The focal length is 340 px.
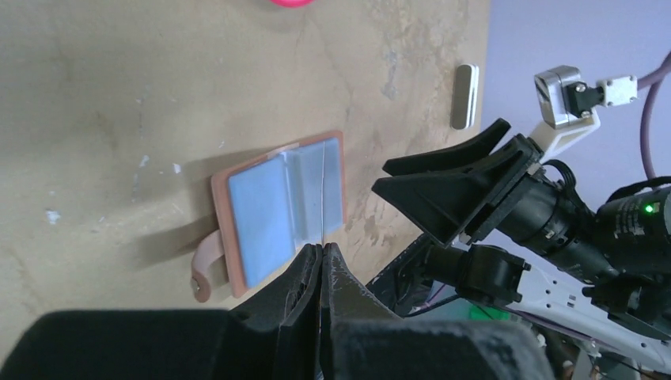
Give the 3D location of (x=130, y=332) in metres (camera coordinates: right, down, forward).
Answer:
(-0.020, 0.013, 0.032)

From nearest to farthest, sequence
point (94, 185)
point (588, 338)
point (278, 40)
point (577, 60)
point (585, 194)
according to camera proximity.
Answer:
1. point (94, 185)
2. point (278, 40)
3. point (588, 338)
4. point (577, 60)
5. point (585, 194)

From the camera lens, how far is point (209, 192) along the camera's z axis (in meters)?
0.25

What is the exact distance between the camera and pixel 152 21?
19.8cm

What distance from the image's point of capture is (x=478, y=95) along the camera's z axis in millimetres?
658

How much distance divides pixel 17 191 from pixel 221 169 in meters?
0.11

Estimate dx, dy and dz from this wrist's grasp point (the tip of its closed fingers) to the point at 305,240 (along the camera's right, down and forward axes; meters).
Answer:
(-0.026, 0.020, 0.178)

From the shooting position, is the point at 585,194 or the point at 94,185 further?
the point at 585,194

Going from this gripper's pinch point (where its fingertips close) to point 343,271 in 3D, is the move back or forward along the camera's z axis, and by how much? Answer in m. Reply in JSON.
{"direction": "back", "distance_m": 0.042}

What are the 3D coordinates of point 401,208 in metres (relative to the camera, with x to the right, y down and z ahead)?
(0.052, 0.013, 0.292)

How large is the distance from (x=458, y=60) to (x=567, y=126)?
346mm

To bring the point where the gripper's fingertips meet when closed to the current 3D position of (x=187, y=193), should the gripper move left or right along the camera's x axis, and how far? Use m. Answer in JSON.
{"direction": "left", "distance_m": 0.099}

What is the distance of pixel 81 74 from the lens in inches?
7.00

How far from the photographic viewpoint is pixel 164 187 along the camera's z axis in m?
0.22

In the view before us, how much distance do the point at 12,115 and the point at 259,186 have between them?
14.2 cm

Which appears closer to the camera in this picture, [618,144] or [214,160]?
[214,160]

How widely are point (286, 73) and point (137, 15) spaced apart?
0.380 ft

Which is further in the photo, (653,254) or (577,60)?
(577,60)

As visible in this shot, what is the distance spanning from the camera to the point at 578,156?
0.62m

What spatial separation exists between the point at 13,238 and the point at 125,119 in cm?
8.1

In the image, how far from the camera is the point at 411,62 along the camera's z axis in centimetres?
43.8

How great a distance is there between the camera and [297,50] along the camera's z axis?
0.944 ft

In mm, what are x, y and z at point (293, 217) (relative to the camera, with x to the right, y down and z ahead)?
(-43, 22, 310)

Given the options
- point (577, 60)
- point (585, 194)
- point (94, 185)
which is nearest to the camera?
point (94, 185)

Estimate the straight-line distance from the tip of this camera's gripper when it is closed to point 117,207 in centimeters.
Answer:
14.0

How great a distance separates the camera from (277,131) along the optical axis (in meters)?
0.29

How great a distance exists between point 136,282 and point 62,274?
0.04 m
